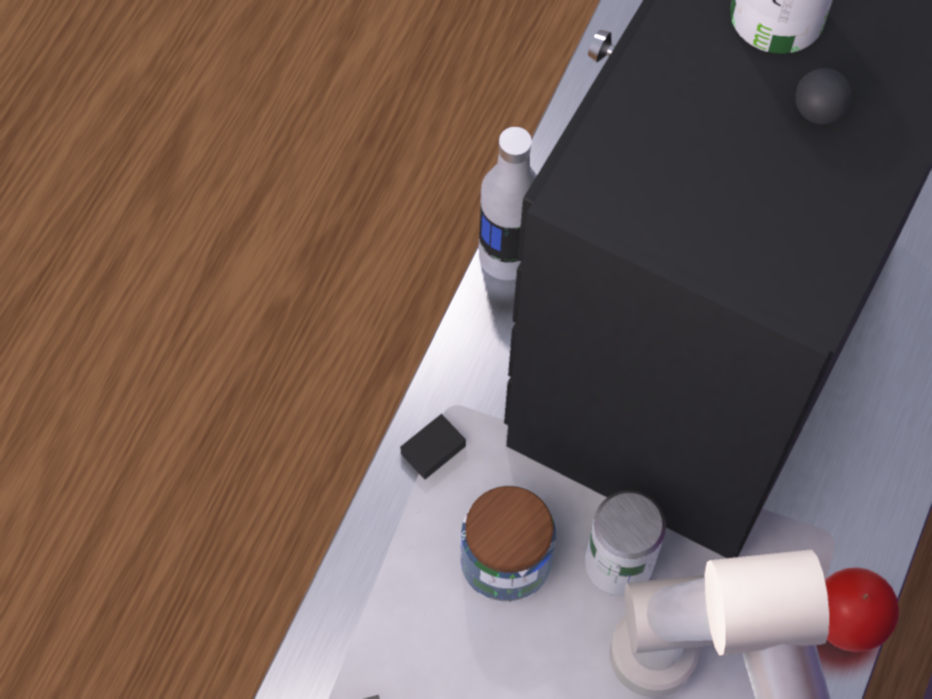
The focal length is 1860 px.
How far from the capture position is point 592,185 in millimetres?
1422

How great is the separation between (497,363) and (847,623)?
1.432 ft

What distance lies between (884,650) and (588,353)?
47.42 inches

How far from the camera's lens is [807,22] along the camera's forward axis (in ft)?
4.70

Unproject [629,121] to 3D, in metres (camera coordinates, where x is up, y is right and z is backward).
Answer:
(0.177, 0.127, -1.446)

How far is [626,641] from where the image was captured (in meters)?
1.74

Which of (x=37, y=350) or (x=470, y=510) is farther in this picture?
(x=37, y=350)

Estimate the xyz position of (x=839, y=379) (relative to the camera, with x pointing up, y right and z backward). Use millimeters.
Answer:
(-30, 380, -1890)

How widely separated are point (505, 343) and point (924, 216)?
0.47 meters

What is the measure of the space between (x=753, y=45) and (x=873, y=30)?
10.0cm

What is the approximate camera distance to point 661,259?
1.40 metres

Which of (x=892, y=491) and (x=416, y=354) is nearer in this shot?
(x=892, y=491)

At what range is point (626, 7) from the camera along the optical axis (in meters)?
2.07

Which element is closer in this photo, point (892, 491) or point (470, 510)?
point (470, 510)

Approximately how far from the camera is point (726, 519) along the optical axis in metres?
1.73

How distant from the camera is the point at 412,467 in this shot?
184.4 centimetres

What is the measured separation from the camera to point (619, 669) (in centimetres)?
173.0
